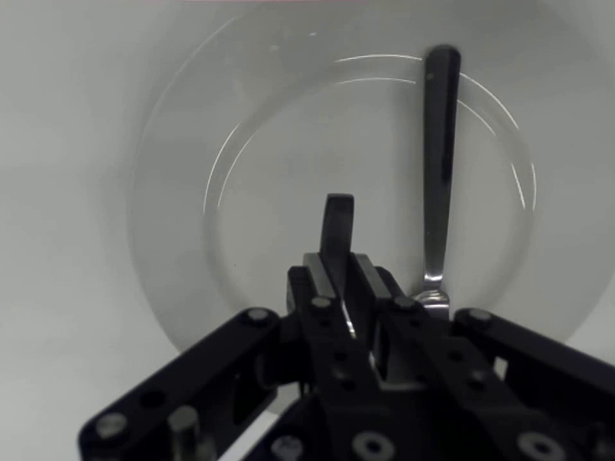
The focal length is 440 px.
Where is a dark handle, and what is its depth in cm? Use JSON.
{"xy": [443, 61], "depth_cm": 20.0}
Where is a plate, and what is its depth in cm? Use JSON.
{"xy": [286, 119], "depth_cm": 22.7}
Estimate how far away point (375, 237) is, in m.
0.249
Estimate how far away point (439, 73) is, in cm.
20.3
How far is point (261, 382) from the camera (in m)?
0.115
